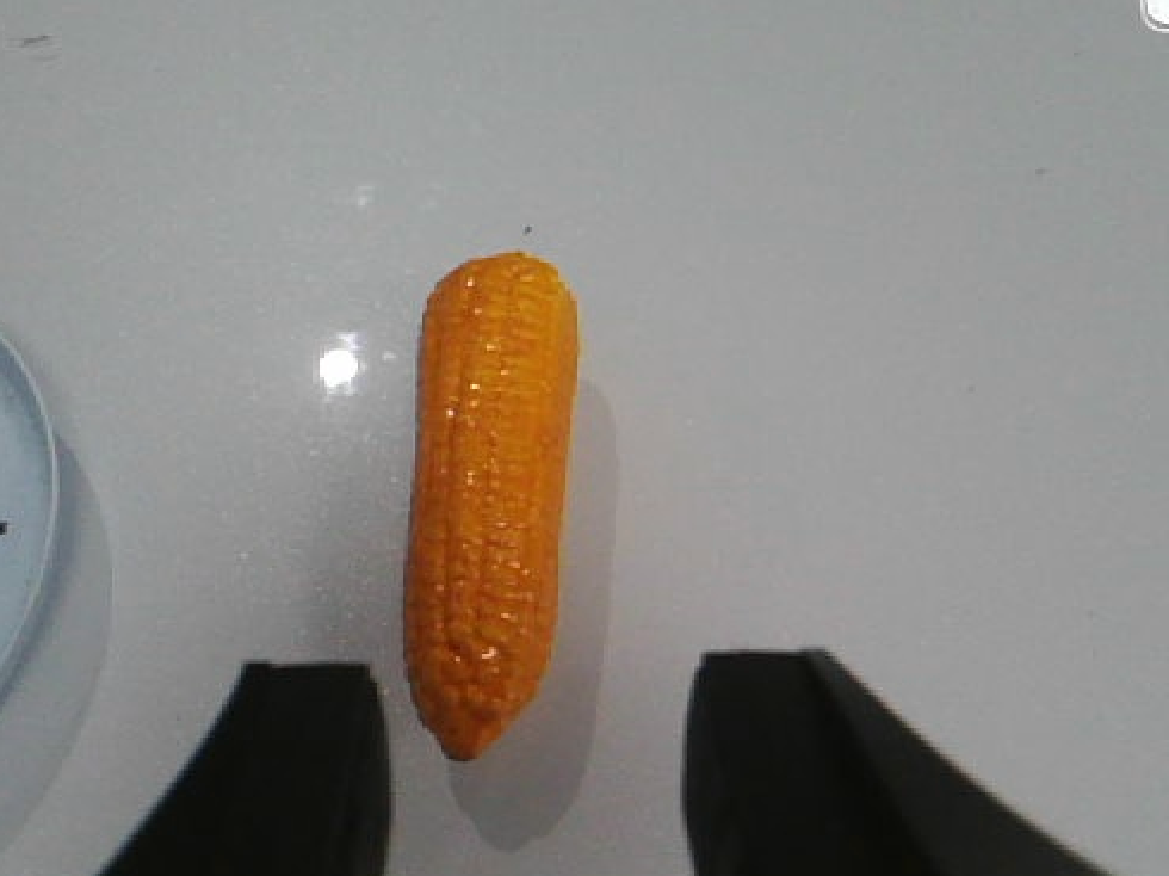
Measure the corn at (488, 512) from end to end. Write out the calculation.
Actual size ≈ 13.2 cm
Endpoints: (473, 754), (505, 256)
Size in pixels = √((505 − 473)² + (754 − 256)²) = 499 px
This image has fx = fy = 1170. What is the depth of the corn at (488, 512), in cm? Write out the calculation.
Distance = focal length × actual size / size in pixels = 1170 × 13.2 / 499 = 30.9 cm
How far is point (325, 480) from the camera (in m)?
0.344
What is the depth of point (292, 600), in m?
0.328
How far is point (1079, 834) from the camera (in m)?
0.290
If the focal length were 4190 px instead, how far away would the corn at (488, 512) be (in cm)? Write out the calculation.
Distance = focal length × actual size / size in pixels = 4190 × 13.2 / 499 = 110.8 cm
